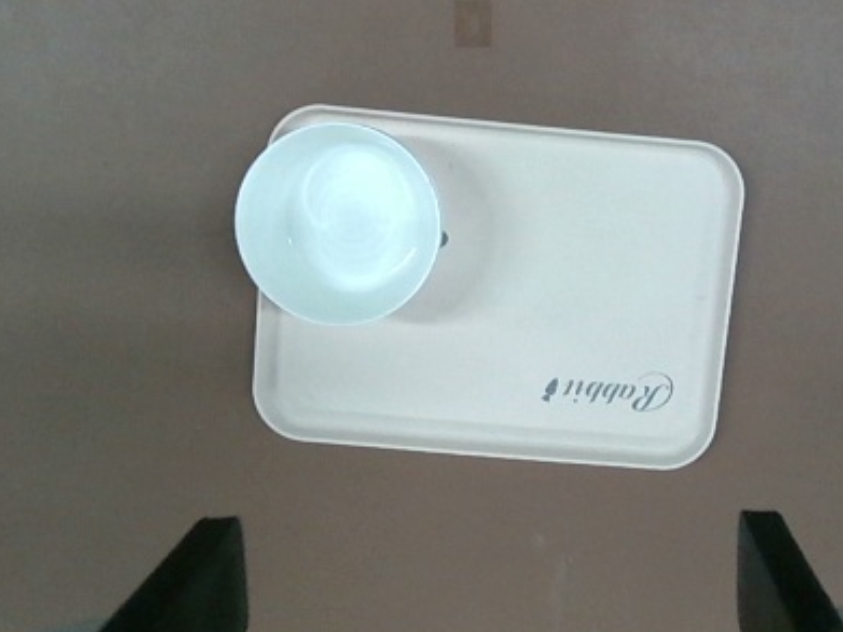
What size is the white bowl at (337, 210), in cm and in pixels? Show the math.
Physical size ≈ 11.8 cm
Edge pixels: (236, 224), (440, 224)
Apparent size = 440 - 236 = 204 px
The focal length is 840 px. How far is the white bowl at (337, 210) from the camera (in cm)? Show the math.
Depth = focal length * physical size / apparent size = 840 * 11.8 / 204 = 48.6 cm
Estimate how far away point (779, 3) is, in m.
0.542
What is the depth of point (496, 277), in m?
0.552
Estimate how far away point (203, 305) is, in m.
0.550
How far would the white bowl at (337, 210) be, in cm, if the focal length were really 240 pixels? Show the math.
Depth = focal length * physical size / apparent size = 240 * 11.8 / 204 = 13.9 cm
